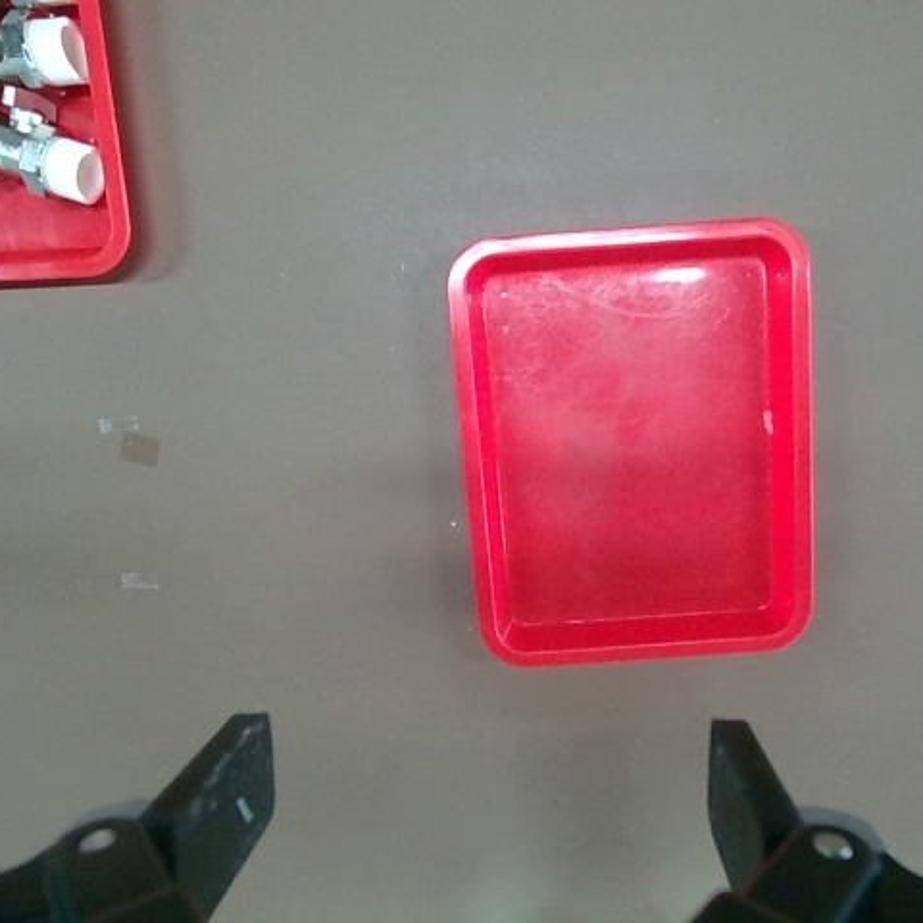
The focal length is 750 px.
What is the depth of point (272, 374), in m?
0.584
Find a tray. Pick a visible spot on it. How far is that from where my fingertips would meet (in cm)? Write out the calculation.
Where the fingertips would meet: pixel (497, 735), depth ≈ 16.4 cm
Tray: pixel (633, 364), depth ≈ 58.0 cm
Forward = object depth − fingertip depth = 58.0 − 16.4 = 41.6 cm
Right of the fingertips ≈ 7.8 cm
Down from the fingertips ≈ -13.8 cm
Distance = √(forward² + right² + down²) = √(41.6² + 7.8² + (-13.8)²) = 44.5 cm
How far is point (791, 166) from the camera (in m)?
0.552
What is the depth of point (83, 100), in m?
0.541
